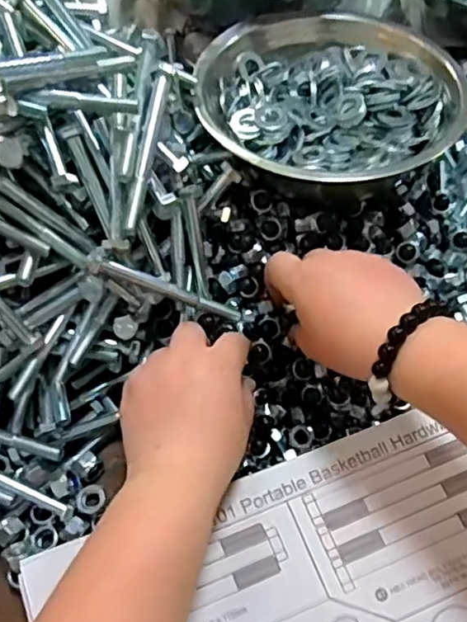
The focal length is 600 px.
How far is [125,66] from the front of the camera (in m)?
0.405

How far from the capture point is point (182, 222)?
0.405 meters

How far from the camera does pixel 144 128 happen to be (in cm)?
38.2

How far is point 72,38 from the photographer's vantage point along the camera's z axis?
413 millimetres

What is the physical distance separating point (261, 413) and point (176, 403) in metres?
0.085

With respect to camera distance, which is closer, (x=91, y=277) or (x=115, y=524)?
(x=115, y=524)

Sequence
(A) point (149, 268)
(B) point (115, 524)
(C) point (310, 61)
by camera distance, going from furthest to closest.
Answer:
(C) point (310, 61), (A) point (149, 268), (B) point (115, 524)

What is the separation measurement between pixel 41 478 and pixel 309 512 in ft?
0.572

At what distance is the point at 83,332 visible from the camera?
15.74 inches

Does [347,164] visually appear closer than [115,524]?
No

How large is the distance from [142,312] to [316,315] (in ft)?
0.415

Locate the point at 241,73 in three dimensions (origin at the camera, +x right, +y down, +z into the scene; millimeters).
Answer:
(7, -175, 478)

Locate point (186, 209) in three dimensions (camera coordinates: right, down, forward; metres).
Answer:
(-0.030, -0.064, 0.404)

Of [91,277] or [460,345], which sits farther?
[91,277]

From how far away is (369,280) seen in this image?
1.132 feet

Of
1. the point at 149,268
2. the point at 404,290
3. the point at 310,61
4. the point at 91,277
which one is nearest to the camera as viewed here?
the point at 404,290

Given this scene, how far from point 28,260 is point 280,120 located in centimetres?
18.9

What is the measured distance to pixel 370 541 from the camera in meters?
0.341

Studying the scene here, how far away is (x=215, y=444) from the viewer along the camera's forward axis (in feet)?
1.053

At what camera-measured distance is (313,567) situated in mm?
335

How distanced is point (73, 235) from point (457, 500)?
0.288m

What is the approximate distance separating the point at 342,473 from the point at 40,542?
196 millimetres

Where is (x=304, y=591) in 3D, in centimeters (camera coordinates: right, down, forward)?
(4.1, 16.0, 32.9)
